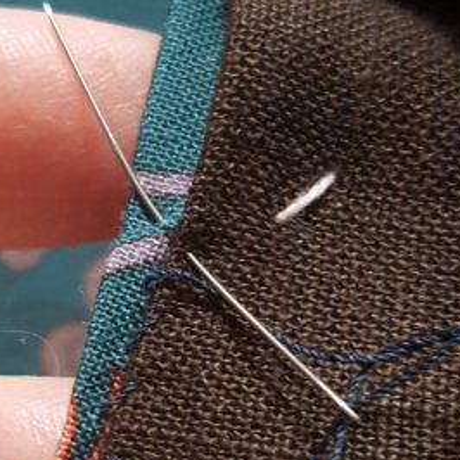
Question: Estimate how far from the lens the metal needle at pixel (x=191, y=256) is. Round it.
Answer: Approximately 0.06 m

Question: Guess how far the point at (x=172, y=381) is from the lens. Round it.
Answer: Approximately 0.06 m

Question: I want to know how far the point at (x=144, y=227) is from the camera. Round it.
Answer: Approximately 0.07 m

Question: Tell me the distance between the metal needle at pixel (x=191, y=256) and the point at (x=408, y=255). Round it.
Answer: Approximately 0.01 m

